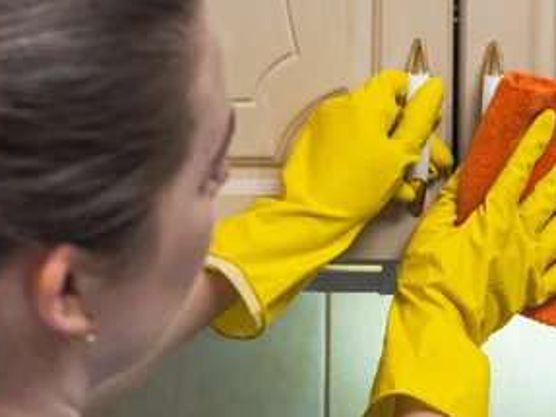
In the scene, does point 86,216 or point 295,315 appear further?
point 295,315

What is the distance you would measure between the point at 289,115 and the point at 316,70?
0.13 feet

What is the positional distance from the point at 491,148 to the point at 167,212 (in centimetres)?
42

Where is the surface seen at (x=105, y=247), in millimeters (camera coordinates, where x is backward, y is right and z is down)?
(-549, -74, 17)

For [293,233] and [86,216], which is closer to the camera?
[86,216]

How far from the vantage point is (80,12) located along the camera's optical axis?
523 mm

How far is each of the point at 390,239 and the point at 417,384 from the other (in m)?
0.15

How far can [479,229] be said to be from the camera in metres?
0.94

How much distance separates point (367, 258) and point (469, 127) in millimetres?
130

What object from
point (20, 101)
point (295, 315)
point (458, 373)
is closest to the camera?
point (20, 101)

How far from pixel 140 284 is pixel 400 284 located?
0.41 meters

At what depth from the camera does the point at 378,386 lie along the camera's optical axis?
898mm

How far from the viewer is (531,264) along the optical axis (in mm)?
941

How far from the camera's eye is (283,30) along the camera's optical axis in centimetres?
98

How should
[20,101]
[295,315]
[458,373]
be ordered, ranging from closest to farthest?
[20,101] < [458,373] < [295,315]

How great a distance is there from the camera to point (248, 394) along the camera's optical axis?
1.32 metres

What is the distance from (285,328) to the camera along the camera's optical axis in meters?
1.31

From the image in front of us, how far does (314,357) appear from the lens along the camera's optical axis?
1.30 metres

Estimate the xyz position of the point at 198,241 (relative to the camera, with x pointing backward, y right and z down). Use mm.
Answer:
(-602, -38, 16)

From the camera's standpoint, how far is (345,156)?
93 cm

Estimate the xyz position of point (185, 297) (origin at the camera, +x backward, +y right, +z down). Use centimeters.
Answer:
(-63, -5, 4)

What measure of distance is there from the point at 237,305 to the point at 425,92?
0.73 ft

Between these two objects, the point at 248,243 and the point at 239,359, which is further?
the point at 239,359
